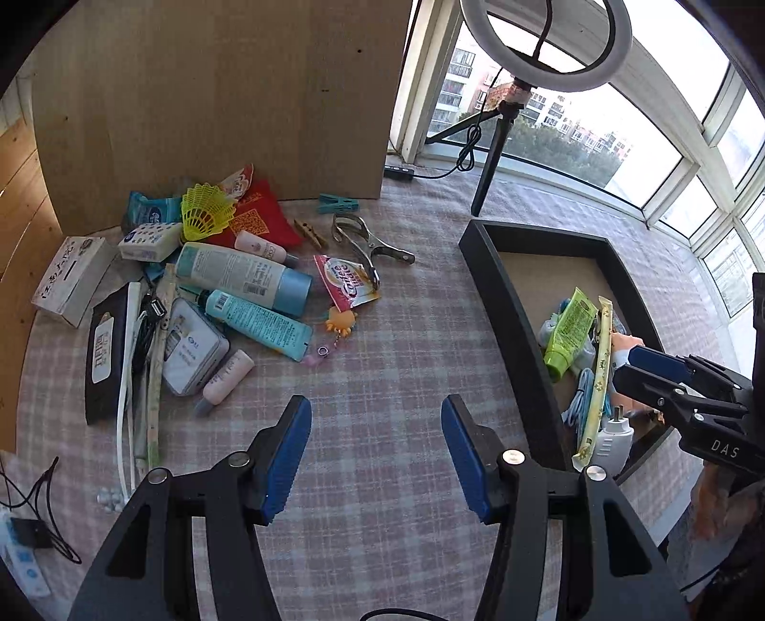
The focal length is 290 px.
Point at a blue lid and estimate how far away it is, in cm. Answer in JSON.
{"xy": [296, 283], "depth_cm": 26.6}
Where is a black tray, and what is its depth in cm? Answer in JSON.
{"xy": [484, 238], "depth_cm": 31.7}
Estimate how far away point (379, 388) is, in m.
0.265
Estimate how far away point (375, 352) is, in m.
0.281
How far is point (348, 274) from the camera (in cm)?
29.5
